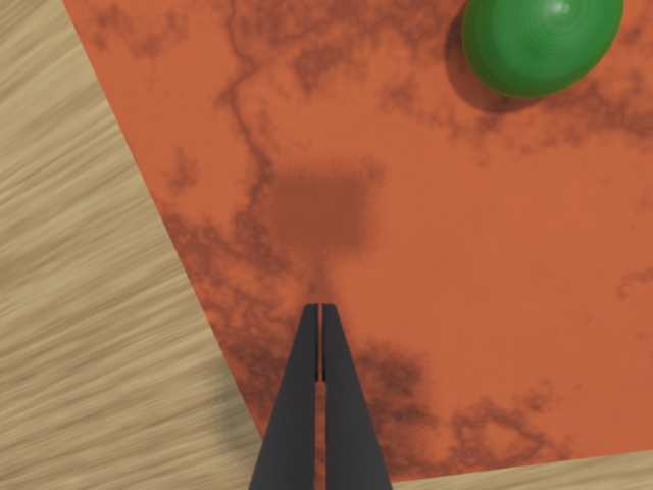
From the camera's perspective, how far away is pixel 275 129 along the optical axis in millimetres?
222

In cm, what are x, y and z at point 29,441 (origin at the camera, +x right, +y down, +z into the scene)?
(-23.4, 15.5, 32.9)

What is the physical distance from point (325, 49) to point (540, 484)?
0.977ft

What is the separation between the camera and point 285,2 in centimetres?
20.1

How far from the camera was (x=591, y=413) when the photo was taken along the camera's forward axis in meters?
0.25

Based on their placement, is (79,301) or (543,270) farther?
(79,301)

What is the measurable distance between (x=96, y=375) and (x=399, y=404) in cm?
21.2

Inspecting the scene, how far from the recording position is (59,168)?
0.25 meters

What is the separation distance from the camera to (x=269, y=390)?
0.915ft

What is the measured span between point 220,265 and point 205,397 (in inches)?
4.01

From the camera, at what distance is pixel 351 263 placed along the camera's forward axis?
0.791ft

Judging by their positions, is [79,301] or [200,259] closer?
[200,259]

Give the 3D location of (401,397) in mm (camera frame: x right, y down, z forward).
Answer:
(48, 97, 266)

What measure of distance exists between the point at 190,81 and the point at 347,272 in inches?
5.27

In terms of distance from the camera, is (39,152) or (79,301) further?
(79,301)

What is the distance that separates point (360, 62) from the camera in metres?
0.20

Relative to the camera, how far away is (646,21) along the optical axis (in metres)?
0.18
